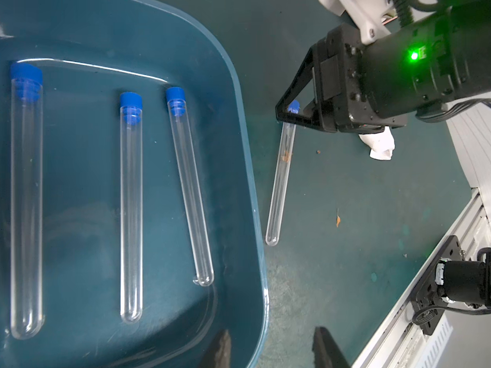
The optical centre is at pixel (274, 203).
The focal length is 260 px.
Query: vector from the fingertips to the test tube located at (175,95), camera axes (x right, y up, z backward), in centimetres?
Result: (-8.2, 13.2, -12.8)
